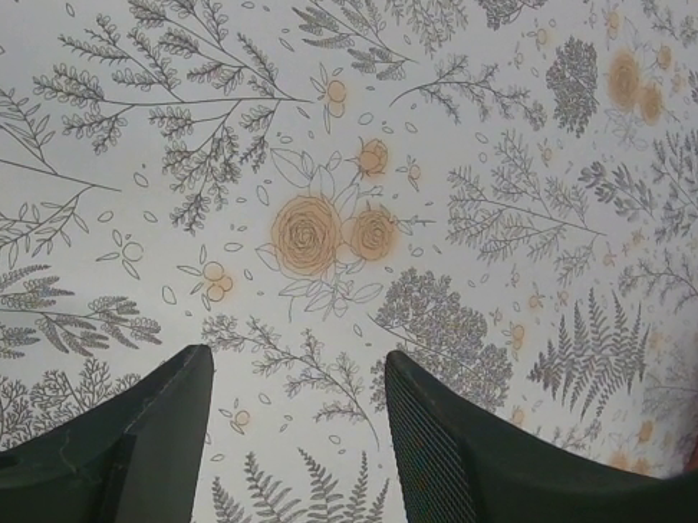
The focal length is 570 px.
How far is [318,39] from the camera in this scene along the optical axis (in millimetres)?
270

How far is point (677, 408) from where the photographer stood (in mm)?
529

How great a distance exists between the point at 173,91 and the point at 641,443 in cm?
47.6

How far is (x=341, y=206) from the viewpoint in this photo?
11.24 inches

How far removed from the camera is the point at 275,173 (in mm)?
261

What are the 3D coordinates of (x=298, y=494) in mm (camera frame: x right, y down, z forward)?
(-26, 121, 284)

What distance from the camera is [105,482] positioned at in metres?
0.07

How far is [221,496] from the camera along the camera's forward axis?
0.26 m

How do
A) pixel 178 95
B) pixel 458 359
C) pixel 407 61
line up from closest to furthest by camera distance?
pixel 178 95 → pixel 407 61 → pixel 458 359

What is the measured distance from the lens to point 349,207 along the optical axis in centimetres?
28.9

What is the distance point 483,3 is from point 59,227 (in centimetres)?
26.1

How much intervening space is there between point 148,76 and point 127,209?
5.4 centimetres

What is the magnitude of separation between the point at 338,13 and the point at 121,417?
237mm

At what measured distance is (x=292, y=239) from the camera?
0.886 feet

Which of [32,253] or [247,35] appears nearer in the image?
[32,253]

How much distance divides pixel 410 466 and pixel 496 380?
275 mm

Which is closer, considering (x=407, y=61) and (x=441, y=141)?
(x=407, y=61)

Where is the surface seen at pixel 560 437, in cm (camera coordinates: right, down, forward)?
(15.5, 13.0, 42.1)

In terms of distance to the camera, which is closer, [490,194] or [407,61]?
[407,61]

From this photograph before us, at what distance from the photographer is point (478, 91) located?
13.29 inches

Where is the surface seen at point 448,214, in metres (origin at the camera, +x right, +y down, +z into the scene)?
(0.057, -0.026, 0.332)

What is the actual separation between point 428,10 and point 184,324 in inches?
8.18

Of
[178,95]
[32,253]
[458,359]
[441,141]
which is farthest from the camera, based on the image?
[458,359]
